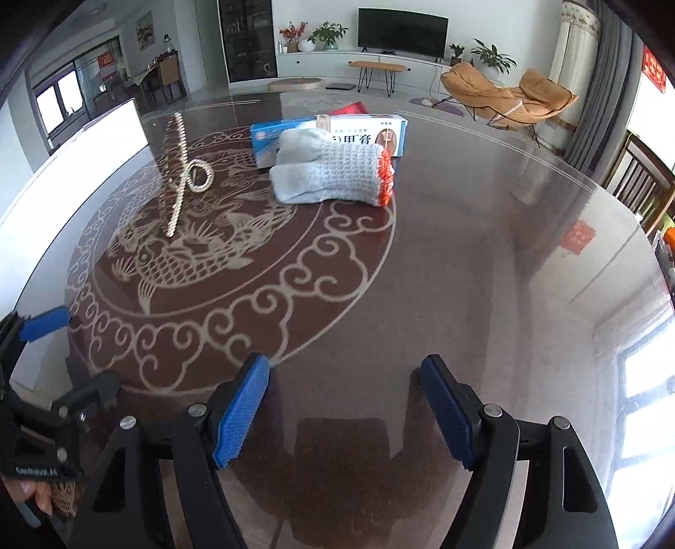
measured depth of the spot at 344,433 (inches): 4.2
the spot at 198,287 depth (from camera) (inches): 5.9
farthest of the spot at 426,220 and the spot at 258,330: spot at 426,220
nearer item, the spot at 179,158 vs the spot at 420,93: spot at 179,158
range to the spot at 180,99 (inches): 104.1
